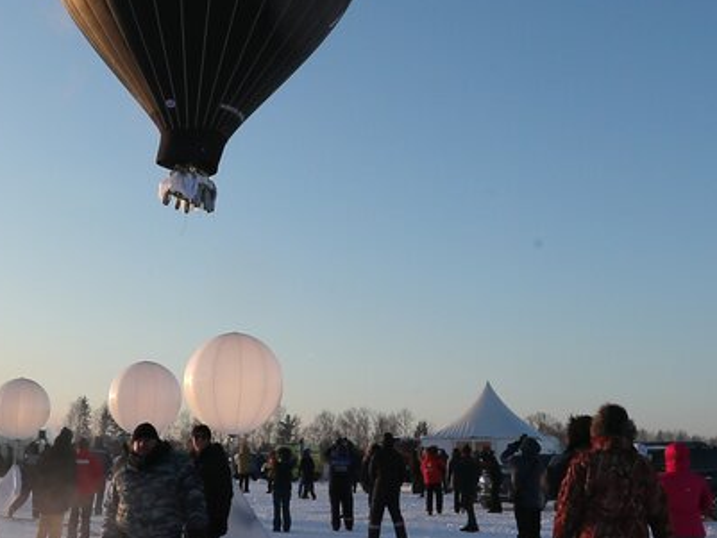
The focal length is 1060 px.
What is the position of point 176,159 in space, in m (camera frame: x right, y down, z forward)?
(-2.51, -1.52, 15.14)

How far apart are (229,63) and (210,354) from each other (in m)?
13.4

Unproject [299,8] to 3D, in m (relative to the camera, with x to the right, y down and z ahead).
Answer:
(-0.78, -3.63, 14.95)

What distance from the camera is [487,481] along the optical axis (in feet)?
95.1

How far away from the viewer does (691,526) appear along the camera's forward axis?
8.79m

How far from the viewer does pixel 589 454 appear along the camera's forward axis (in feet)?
21.9

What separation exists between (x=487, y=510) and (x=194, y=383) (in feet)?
28.2

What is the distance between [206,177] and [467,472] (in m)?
10.1

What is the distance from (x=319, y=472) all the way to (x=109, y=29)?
127 ft

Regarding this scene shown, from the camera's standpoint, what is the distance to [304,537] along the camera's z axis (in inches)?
753

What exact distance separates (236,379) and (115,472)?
19262 mm

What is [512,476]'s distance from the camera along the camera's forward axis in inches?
528

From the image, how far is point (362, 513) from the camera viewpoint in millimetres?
29606

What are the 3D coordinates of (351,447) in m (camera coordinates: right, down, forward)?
(-0.10, 3.55, 21.02)

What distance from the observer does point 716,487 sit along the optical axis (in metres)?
23.7

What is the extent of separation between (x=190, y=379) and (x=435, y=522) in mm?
7854

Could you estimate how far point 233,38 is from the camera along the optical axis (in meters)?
14.6

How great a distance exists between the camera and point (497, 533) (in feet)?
65.6
